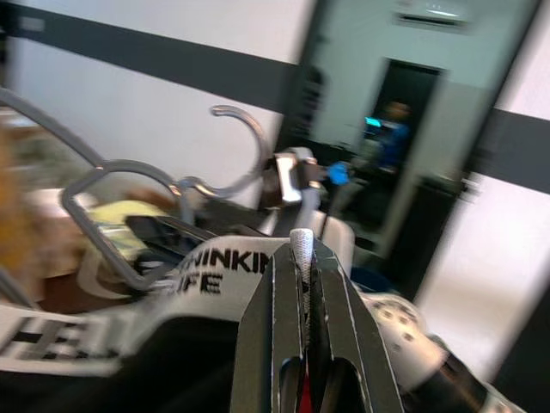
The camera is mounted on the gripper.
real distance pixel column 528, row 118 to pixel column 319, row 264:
96.6 cm.
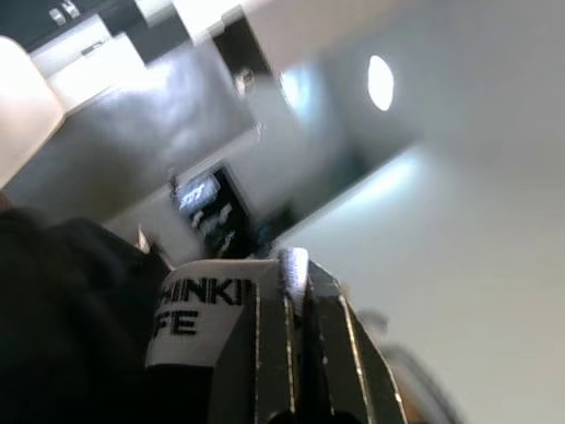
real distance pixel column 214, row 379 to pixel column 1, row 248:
8.8 cm.
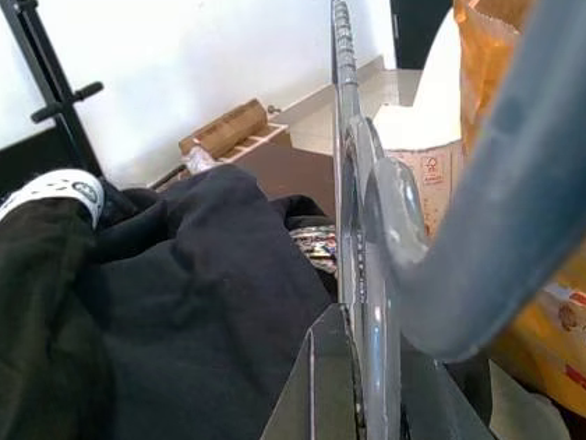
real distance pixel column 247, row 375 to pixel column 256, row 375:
0.4 cm.
